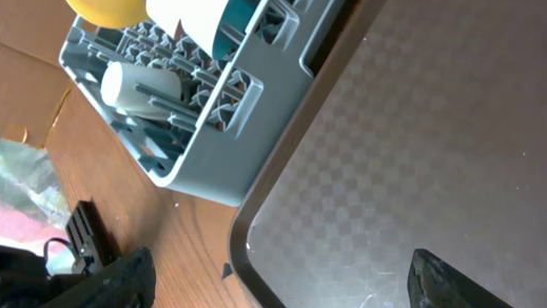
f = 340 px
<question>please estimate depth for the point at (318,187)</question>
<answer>It's 32.6 centimeters away.</answer>
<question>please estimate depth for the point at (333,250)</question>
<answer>It's 30.1 centimeters away.</answer>
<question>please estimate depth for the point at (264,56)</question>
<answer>It's 31.4 centimeters away.</answer>
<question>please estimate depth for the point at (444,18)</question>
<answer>It's 28.9 centimeters away.</answer>
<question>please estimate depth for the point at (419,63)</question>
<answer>It's 29.2 centimeters away.</answer>
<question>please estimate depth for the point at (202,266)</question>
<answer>It's 40.2 centimeters away.</answer>
